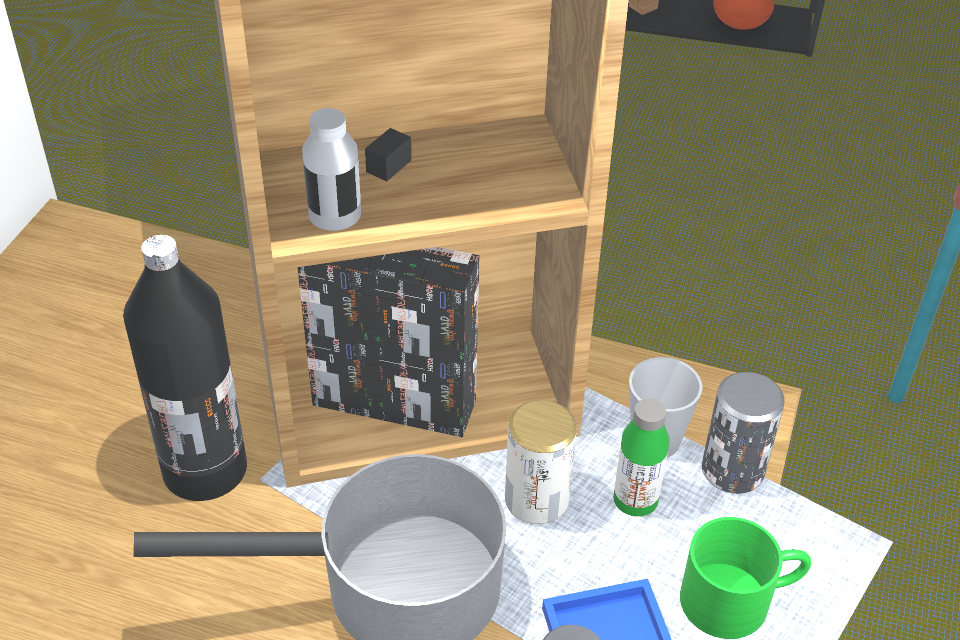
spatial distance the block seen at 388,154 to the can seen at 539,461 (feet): 1
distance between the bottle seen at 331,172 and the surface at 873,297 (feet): 5
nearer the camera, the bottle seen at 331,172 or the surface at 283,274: bottle seen at 331,172
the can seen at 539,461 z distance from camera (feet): 4
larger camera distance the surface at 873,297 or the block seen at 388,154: surface at 873,297
